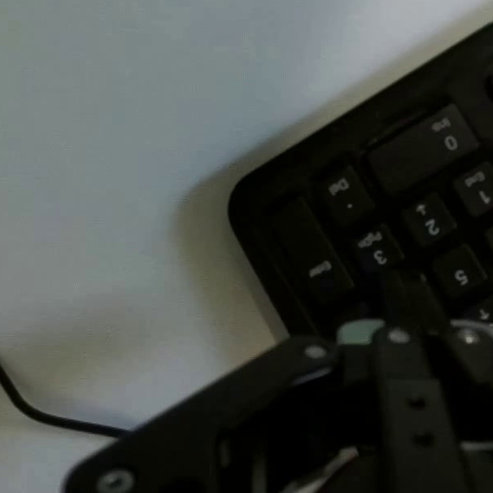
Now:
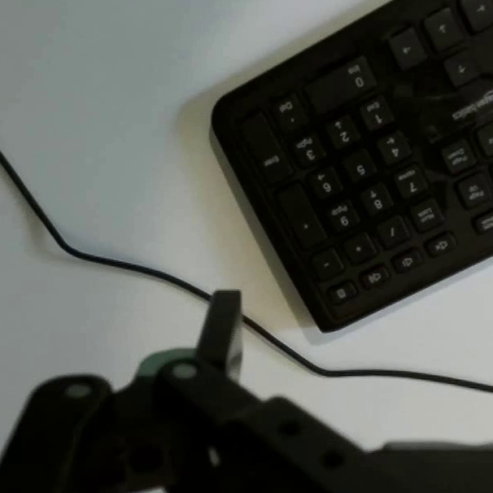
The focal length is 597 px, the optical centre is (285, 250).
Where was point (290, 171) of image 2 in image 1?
[351, 284]
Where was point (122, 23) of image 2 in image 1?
[100, 86]
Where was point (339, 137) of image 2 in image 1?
[424, 229]
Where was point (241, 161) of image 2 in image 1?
[273, 271]
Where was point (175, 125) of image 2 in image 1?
[177, 223]
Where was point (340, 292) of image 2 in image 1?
hidden
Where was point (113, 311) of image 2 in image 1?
out of view
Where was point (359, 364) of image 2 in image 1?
out of view
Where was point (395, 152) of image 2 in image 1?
out of view
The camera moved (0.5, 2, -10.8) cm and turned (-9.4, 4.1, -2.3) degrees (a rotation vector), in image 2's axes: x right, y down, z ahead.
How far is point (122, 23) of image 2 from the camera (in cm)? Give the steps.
In image 1: (100, 86)
Lens distortion: small
Without the rotation = (100, 86) rotated by (9.4, -4.1, 2.3) degrees = (48, -40)
Parallax in x = 48 − 122 = -74 px
Pixels from centre = 48 − 285 = -237 px
Depth = (focal length × move right − pixels from centre × move ahead) / parallax = (597 × 0.5 − (-237) × (-10.8)) / (-74) = (298.5 − 2559.6) / (-74) = -2261.1 / (-74) = 30.6 cm
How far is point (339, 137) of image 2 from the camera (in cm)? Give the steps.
In image 1: (424, 229)
Lens distortion: small
Without the rotation = (424, 229) rotated by (9.4, -4.1, 2.3) degrees = (384, 135)
Parallax in x = 384 − 339 = 45 px
Pixels from centre = 384 − 285 = 99 px
Depth = (focal length × move right − pixels from centre × move ahead) / parallax = (597 × 0.5 − 99 × (-10.8)) / 45 = (298.5 − (-1069.2)) / 45 = 1367.7 / 45 = 30.4 cm
